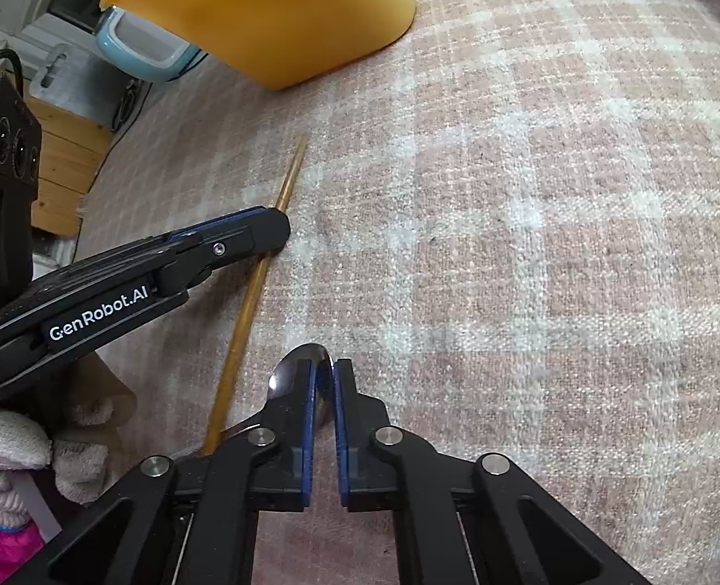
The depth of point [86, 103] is 44.1cm.
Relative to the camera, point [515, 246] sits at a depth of 10.6cm.
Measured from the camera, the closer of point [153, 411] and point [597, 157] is point [597, 157].
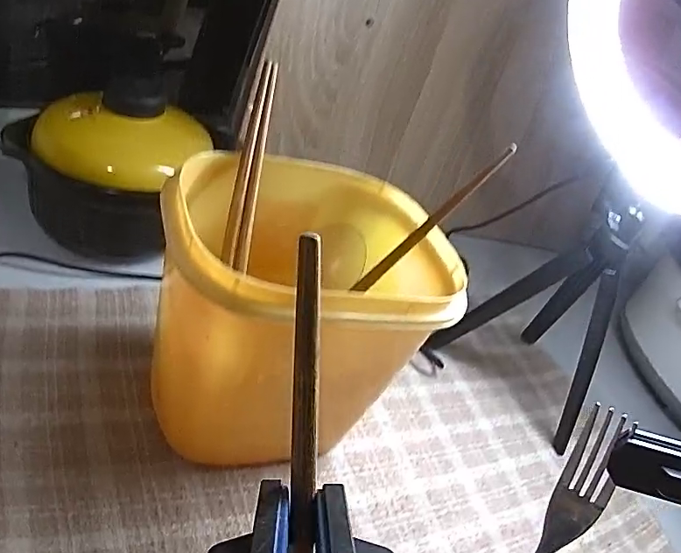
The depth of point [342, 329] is 22.1cm.
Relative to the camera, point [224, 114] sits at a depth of 58.3cm.
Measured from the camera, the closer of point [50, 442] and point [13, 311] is point [50, 442].
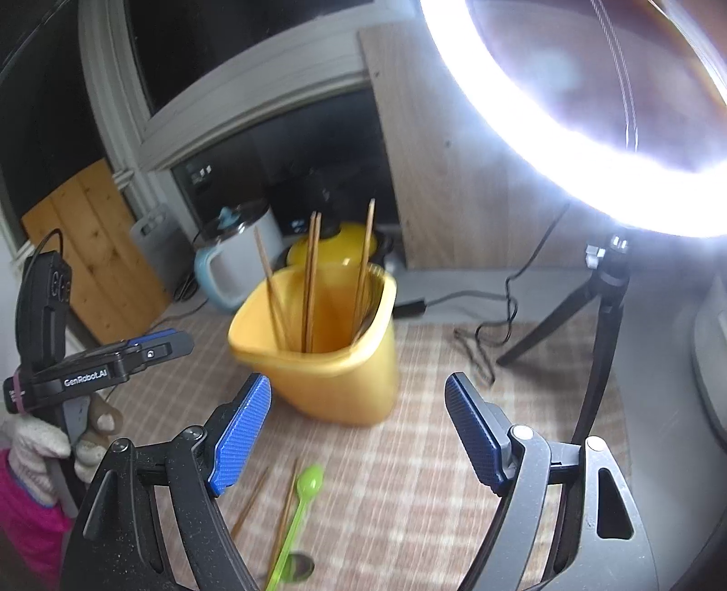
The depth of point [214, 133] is 44.8cm.
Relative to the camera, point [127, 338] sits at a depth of 50.4cm.
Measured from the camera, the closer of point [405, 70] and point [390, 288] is point [390, 288].
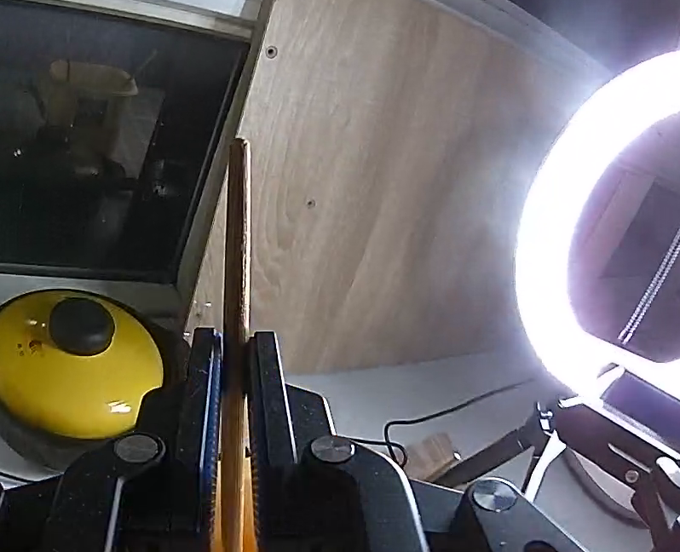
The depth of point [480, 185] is 58.2cm.
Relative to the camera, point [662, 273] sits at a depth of 31.7cm.
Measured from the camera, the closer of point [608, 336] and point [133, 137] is point [608, 336].
